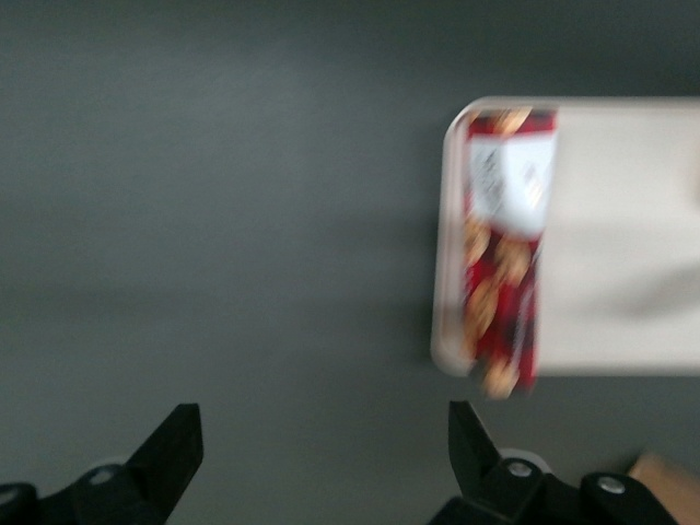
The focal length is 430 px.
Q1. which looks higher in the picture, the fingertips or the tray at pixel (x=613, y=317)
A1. the tray at pixel (x=613, y=317)

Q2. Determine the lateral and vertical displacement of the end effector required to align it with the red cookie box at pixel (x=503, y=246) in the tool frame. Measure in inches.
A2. 5.4 inches right, then 1.5 inches up

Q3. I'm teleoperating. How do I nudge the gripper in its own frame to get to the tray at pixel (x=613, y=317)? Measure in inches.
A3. 11.3 inches right, then 1.8 inches down, then 10.7 inches forward

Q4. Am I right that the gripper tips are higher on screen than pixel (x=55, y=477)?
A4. yes

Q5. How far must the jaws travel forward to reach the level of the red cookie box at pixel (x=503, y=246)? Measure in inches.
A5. 7.5 inches

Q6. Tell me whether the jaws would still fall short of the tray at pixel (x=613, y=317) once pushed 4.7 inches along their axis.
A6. yes

